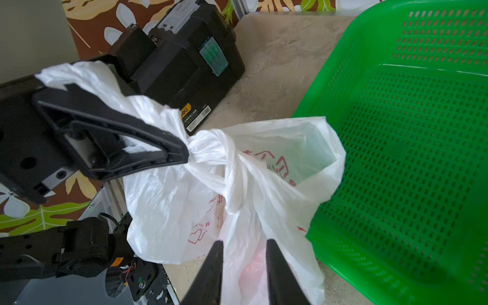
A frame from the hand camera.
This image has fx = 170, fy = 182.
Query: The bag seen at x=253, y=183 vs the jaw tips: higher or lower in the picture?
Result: Higher.
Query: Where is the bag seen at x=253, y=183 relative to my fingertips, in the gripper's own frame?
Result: Right 6 millimetres; up 23 millimetres; forward 25 millimetres.
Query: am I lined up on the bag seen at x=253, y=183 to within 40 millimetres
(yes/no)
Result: Yes.
